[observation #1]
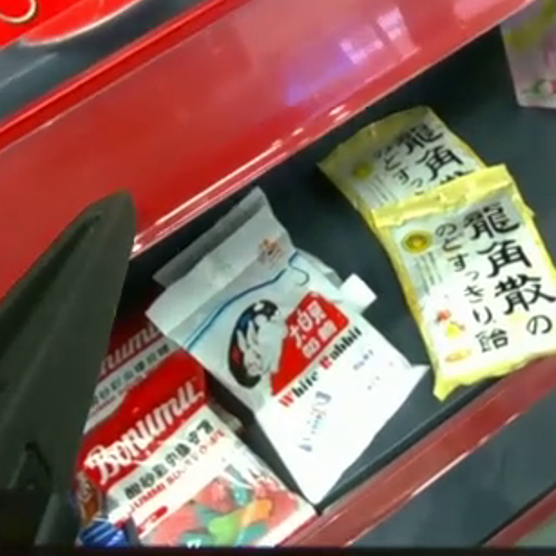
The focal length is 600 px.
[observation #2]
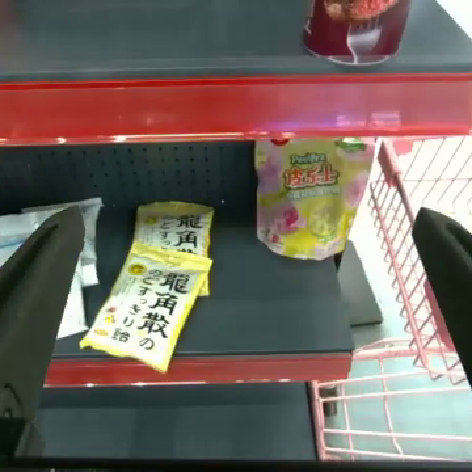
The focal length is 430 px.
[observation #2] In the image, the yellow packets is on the left.
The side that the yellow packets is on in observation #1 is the right.
